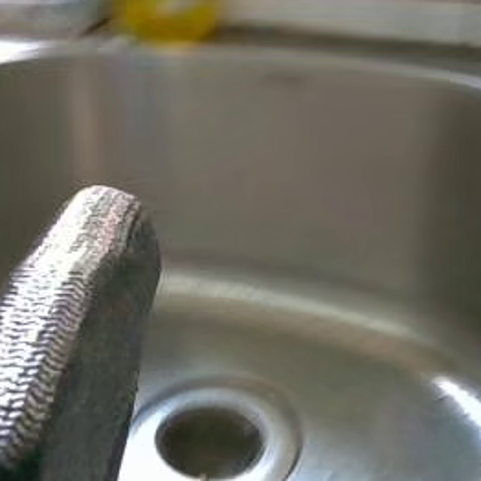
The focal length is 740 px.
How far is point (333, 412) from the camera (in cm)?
46.7
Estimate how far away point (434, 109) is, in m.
0.460
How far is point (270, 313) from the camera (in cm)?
54.0
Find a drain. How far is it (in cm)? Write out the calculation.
Position in the image: (210, 445)
Opposite edges: (156, 445), (261, 445)
Span in the image = 261 - 156 = 105 px
True span ~ 6.4 cm
Distance = focal length * true span / span in the image = 740 * 6.4 / 105 = 45.1 cm
